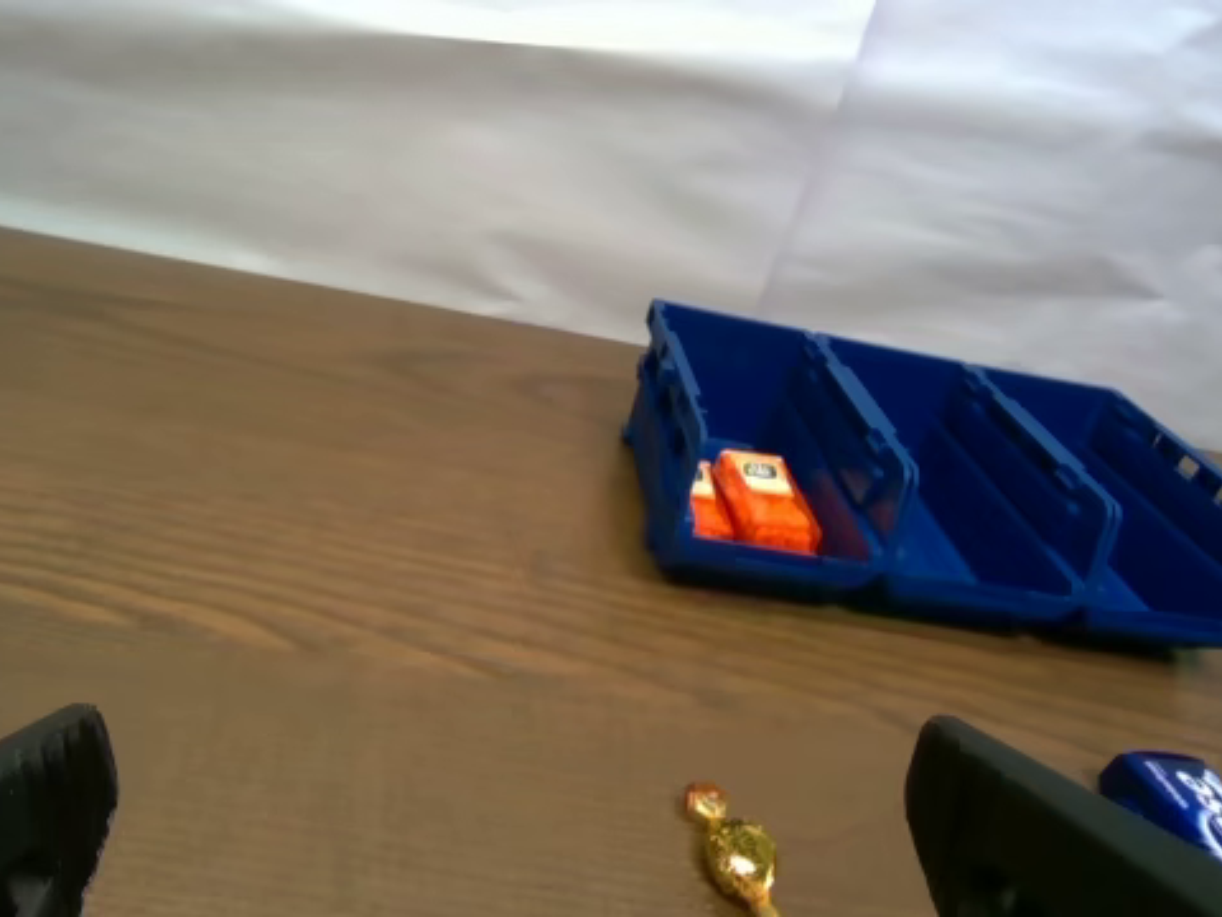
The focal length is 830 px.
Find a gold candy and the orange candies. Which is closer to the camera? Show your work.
Gold candy: at (731, 849), depth ~ 26.5 cm
Orange candies: at (754, 500), depth ~ 40.5 cm
Compare the depths: 26.5 < 40.5
Answer: gold candy
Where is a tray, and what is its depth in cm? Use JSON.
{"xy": [961, 485], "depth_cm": 45.5}
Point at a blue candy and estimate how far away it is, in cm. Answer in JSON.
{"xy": [1197, 813], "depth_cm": 29.5}
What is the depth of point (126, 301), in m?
0.51
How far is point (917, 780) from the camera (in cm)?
9.2
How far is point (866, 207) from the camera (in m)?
0.55
